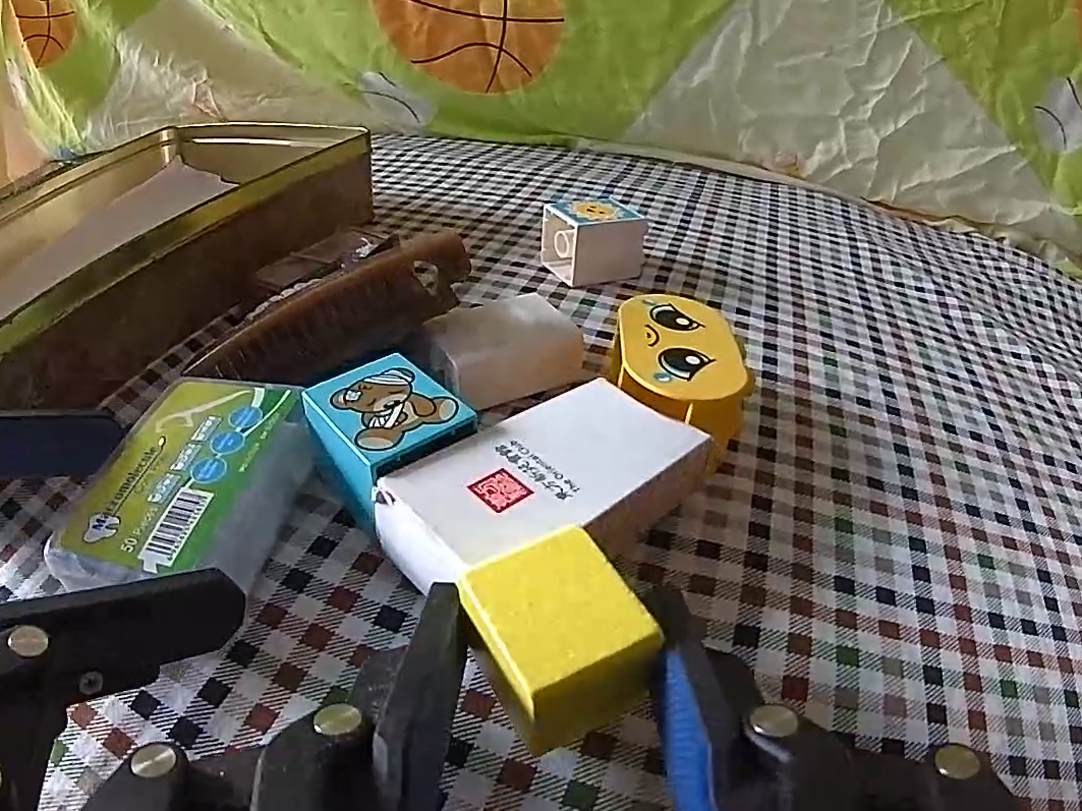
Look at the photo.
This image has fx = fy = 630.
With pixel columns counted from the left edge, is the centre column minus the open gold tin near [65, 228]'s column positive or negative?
positive
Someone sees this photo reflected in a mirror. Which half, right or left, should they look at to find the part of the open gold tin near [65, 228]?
right
